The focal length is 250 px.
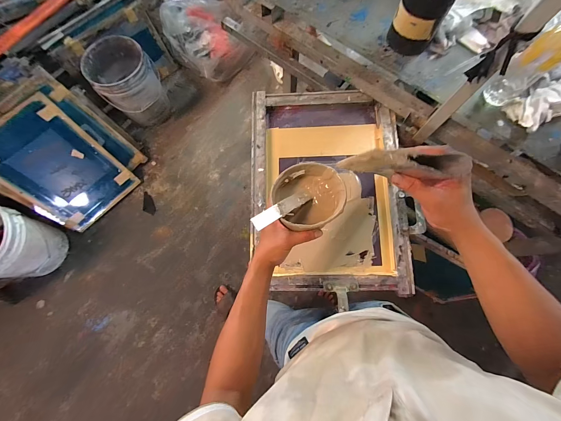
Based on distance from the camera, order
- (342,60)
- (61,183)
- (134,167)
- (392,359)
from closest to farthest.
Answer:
(392,359), (342,60), (61,183), (134,167)

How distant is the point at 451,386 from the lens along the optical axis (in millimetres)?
247

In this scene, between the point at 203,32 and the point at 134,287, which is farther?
the point at 203,32

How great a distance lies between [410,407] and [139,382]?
1430 millimetres

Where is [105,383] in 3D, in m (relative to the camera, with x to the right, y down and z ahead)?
(-0.840, 0.829, 1.207)

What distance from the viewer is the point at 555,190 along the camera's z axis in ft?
1.934

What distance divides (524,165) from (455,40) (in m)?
0.349

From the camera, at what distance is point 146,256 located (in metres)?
1.395

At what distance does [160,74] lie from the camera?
165.8 cm

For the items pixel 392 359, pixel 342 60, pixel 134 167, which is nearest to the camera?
pixel 392 359

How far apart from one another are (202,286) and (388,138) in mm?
1121

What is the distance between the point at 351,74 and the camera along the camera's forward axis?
70.1 centimetres

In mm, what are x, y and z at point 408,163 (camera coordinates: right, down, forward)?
(134, -49, 265)

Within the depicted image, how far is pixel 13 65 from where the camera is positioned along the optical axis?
1235mm

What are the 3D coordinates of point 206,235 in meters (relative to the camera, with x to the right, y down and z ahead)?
(-0.414, 0.142, 1.416)

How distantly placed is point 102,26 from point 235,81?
0.750 m

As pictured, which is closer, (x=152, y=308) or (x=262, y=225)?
(x=262, y=225)

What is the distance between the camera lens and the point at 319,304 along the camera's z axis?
127.9 centimetres

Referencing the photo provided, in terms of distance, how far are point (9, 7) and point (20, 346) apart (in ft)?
5.677

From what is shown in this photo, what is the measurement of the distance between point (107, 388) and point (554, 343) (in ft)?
5.304

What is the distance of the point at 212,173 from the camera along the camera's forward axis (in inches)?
59.37

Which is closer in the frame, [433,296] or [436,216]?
[436,216]

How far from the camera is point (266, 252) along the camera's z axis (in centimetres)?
43.7
